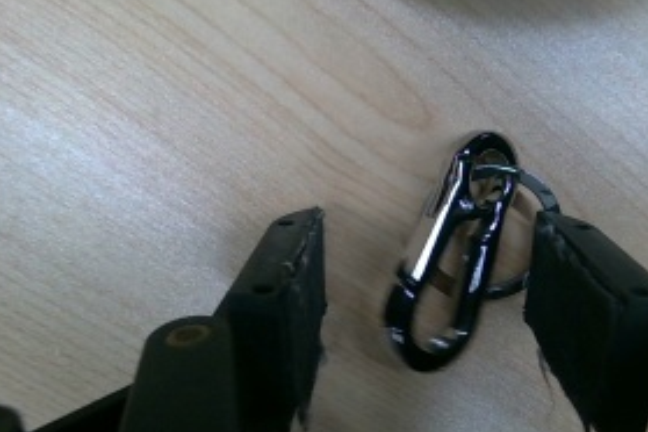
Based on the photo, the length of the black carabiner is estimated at 0.052 m.
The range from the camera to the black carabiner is 0.103 m.
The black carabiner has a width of 0.017 m.
